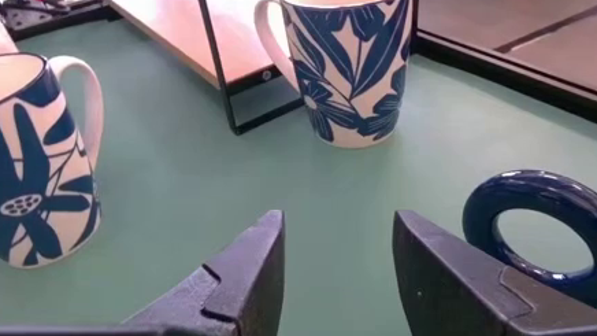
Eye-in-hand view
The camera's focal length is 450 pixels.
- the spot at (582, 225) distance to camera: 14.5 centimetres
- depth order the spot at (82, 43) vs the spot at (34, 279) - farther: the spot at (82, 43)
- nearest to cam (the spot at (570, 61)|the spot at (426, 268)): the spot at (426, 268)
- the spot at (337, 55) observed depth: 27.0 centimetres
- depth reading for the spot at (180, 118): 40.0 centimetres
